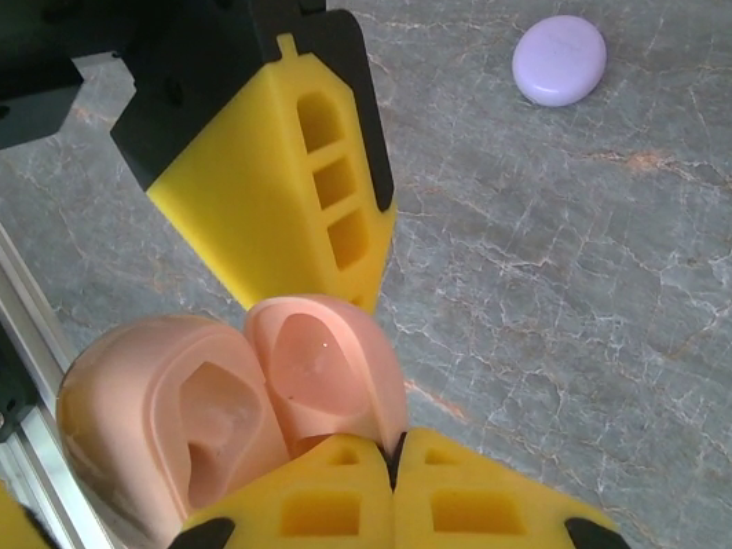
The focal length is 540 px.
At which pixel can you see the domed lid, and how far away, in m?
[321,368], 0.084 m

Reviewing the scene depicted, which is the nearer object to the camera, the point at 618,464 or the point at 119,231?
the point at 618,464

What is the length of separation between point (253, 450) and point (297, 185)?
0.04 metres

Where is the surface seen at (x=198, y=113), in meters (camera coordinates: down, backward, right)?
(-0.030, -0.100, -0.031)

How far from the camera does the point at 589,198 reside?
282 mm

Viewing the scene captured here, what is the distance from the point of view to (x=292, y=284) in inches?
4.13

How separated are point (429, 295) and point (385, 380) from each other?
0.761 ft

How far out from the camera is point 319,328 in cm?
8.1

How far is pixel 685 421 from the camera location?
0.25 m

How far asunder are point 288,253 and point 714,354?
240 millimetres

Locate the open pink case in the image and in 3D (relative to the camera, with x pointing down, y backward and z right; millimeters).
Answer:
(186, 425), at (21, -78, -25)

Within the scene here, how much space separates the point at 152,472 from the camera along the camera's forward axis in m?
0.07

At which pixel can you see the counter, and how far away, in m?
(612, 246), 0.274 m

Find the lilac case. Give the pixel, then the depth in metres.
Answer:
[559, 61], 0.276 metres

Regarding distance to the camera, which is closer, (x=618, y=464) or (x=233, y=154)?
(x=233, y=154)

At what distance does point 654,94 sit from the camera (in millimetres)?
273

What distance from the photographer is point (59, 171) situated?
453 mm

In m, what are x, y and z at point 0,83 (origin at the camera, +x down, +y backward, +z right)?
(-0.033, -0.095, -0.063)

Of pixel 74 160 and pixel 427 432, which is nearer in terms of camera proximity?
pixel 427 432

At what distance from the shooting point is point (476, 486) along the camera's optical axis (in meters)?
0.07

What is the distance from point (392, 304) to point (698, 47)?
217 mm
